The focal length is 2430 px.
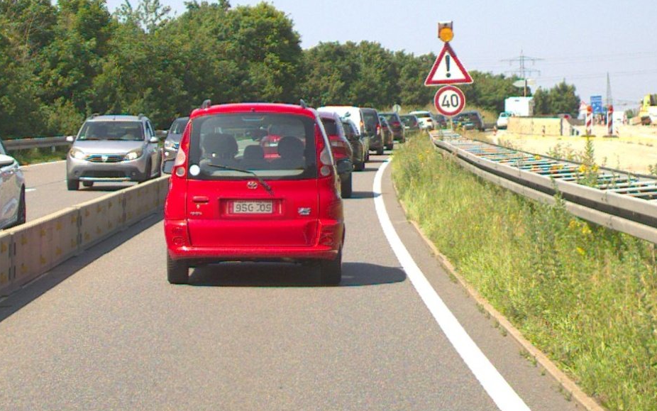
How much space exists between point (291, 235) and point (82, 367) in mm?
6582

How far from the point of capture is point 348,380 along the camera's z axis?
14.3m

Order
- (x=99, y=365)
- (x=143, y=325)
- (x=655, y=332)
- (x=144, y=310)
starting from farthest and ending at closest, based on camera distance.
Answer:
(x=144, y=310) > (x=143, y=325) > (x=99, y=365) > (x=655, y=332)

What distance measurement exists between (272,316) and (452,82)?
40.3 metres

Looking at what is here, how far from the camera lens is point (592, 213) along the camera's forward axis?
2128 centimetres

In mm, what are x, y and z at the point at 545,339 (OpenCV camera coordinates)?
(1436, 880, 16103)

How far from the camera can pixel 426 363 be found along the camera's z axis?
15247mm

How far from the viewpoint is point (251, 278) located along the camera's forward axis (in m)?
22.9

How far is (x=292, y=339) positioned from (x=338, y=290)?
4849 mm

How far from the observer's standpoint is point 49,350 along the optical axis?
1595 centimetres

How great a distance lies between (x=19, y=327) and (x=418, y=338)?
2.93 m

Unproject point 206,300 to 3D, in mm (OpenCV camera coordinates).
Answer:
(-1011, 784, 20158)

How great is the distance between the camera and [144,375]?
1434 cm

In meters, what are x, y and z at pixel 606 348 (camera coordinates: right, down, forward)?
(1.65, 0.84, 14.46)

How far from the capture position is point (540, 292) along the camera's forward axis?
18838mm

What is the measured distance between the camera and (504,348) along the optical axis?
1623 centimetres

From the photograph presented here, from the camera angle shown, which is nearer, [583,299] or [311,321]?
[583,299]

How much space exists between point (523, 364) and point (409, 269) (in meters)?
9.41

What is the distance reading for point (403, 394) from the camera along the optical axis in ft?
43.8

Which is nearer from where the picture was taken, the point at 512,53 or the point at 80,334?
the point at 80,334

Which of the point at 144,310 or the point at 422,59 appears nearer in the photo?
the point at 144,310

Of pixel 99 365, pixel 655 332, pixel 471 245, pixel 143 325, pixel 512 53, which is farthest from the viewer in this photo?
pixel 512 53

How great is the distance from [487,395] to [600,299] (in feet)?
11.2
